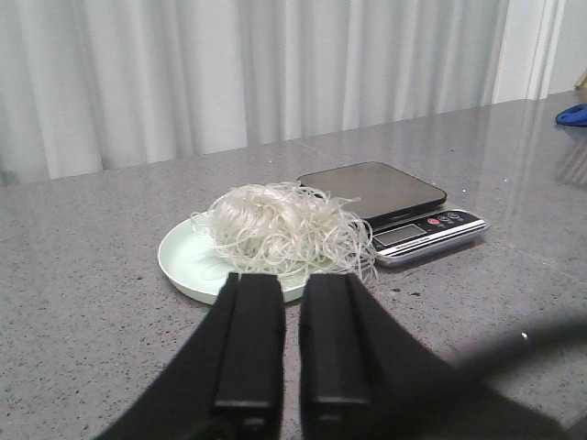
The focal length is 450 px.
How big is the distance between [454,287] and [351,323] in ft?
1.148

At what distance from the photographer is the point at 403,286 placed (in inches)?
16.29

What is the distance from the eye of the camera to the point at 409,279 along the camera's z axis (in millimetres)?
424

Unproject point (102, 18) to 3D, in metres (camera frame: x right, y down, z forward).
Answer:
(-0.285, -0.269, 0.674)

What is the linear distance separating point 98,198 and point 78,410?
0.381 m

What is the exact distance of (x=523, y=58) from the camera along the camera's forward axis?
1105 mm

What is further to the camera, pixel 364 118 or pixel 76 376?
pixel 364 118

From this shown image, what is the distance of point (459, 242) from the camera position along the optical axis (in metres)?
0.467

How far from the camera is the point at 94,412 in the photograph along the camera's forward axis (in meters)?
0.296

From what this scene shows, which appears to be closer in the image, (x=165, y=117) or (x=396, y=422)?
(x=396, y=422)

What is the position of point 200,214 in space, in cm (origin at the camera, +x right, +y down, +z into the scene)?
(-11.8, 1.8, 56.6)

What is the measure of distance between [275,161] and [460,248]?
1.213ft

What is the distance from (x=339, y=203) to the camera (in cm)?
50.2

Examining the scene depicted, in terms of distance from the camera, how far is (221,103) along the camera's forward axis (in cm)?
78.8

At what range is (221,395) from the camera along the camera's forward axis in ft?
0.233

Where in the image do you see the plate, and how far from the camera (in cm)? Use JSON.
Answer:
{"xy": [184, 261], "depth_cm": 45.3}

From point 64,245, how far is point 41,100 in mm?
265

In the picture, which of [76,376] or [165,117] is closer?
[76,376]
